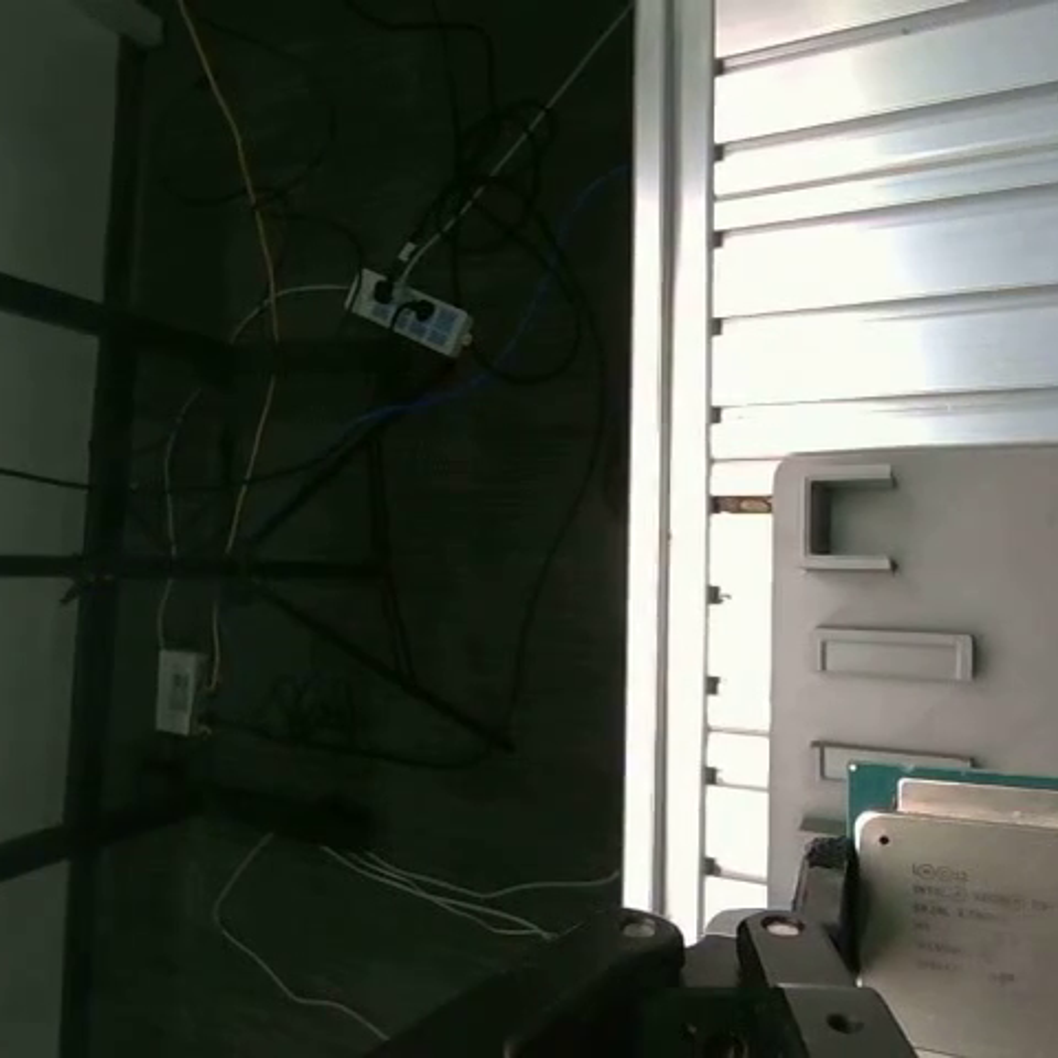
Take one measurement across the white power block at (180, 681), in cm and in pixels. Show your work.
Real size ≈ 14.1 cm
Edge pixels: (176, 732), (183, 651)
Size in pixels = √((183 - 176)² + (732 - 651)²) = 81 px
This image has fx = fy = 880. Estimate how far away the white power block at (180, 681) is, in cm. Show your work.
Distance from the camera = focal length × real size / size in pixels = 880 × 14.1 / 81 = 153.2 cm
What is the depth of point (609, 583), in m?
1.160
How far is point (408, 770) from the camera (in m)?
1.292
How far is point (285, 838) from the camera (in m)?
1.401
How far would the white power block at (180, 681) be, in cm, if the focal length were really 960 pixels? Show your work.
Distance from the camera = focal length × real size / size in pixels = 960 × 14.1 / 81 = 167.1 cm
